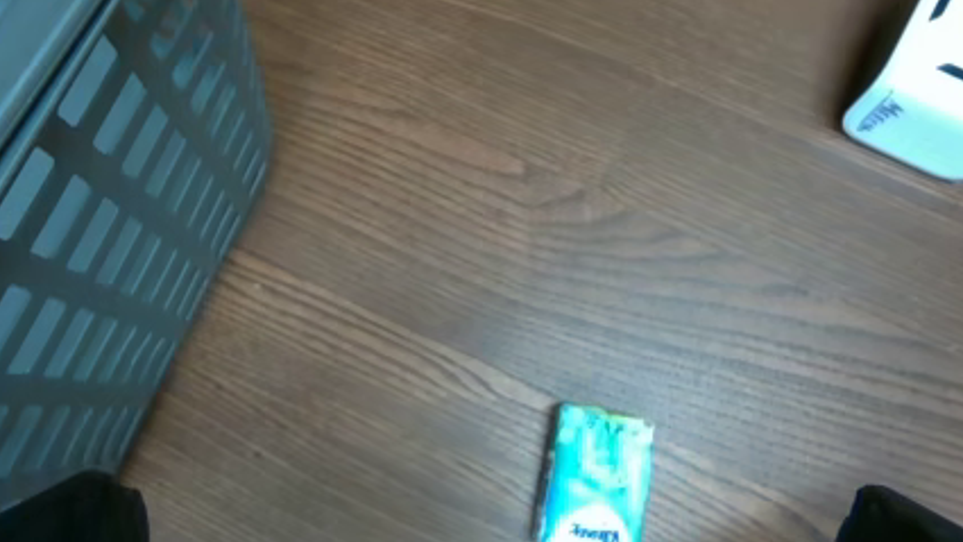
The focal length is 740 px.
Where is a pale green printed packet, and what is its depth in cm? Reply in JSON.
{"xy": [601, 459], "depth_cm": 38.7}
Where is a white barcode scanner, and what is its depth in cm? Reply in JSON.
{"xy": [948, 109], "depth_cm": 41.1}
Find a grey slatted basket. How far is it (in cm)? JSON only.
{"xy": [16, 130], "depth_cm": 16.2}
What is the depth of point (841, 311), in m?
0.441
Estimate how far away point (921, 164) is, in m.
0.459
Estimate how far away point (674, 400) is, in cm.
42.4
